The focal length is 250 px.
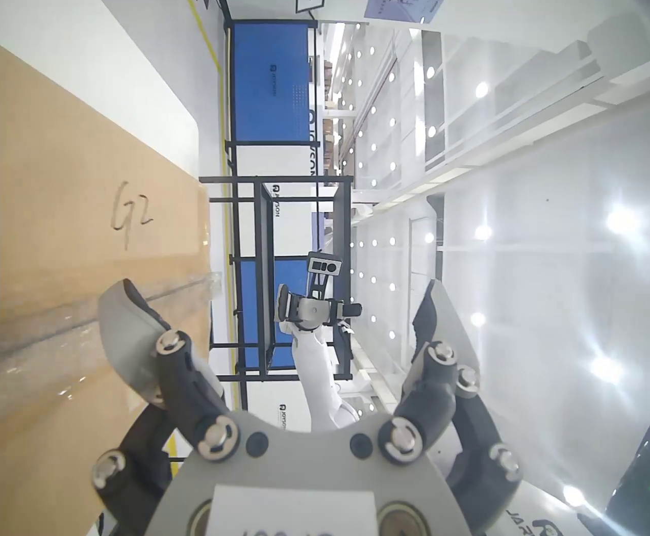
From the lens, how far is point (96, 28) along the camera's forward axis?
276 mm

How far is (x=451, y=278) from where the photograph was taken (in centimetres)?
485.1

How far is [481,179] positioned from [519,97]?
1289mm

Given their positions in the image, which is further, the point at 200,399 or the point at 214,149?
the point at 214,149

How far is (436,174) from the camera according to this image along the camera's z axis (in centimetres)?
447.8

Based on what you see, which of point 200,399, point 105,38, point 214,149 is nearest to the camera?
point 200,399

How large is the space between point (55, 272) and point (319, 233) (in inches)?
117.23

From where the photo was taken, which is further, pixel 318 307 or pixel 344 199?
pixel 344 199

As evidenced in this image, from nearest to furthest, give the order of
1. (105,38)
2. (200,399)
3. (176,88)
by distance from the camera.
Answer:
(200,399) → (105,38) → (176,88)

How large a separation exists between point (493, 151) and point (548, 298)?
2511 mm

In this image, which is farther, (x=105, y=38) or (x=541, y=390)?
(x=541, y=390)

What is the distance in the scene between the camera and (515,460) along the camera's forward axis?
6.2 cm

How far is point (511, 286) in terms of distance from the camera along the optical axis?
411.4 cm

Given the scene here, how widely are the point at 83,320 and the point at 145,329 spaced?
6.9 cm

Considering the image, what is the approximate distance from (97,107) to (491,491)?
51.1 centimetres

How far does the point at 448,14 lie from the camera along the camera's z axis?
9.130 feet

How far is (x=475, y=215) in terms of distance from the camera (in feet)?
14.69

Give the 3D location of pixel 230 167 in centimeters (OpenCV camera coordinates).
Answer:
(-116.9, -124.5, 295.3)

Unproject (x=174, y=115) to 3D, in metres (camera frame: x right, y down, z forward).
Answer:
(-0.332, -0.341, 0.511)

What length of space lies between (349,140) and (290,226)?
10.718 ft

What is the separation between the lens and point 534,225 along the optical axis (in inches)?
154.26

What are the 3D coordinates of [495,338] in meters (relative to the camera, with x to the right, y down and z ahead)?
(2.976, 1.234, 4.285)

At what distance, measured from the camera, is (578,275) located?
375.9 centimetres
